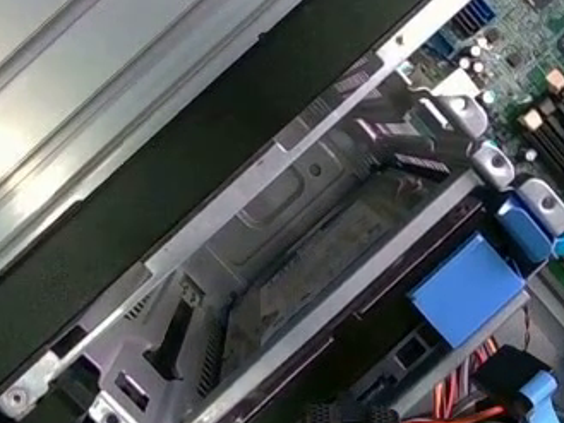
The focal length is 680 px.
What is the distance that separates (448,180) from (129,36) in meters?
0.198

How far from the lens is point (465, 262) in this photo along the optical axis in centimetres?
18.0

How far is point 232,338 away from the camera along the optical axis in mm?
271

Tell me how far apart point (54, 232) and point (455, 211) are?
105 millimetres

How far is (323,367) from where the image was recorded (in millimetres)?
187

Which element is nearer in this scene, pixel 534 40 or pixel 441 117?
pixel 441 117

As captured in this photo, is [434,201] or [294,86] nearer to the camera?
[294,86]

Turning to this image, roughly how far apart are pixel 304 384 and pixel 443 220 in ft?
0.194

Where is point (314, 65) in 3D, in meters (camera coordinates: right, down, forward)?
(0.008, -0.034, 0.157)

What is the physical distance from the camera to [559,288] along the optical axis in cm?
33.4

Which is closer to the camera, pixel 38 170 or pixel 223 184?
pixel 223 184

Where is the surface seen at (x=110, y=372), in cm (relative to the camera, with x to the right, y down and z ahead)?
(-4.7, 4.4, 19.2)

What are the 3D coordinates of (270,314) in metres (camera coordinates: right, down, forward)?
(-0.004, 0.038, 0.253)

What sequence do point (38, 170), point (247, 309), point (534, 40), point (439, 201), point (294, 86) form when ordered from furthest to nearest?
point (38, 170) > point (534, 40) > point (247, 309) > point (439, 201) > point (294, 86)

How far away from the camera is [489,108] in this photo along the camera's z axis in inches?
12.39

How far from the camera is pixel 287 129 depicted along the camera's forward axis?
6.43 inches

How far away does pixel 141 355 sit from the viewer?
219 mm

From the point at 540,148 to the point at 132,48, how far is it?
19.9 centimetres

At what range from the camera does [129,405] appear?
187 millimetres

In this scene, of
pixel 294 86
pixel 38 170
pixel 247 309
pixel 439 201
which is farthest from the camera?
pixel 38 170

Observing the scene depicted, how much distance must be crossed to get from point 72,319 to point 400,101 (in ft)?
0.363

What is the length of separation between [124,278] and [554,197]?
4.46 inches

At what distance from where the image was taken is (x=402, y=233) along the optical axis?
18.3 cm
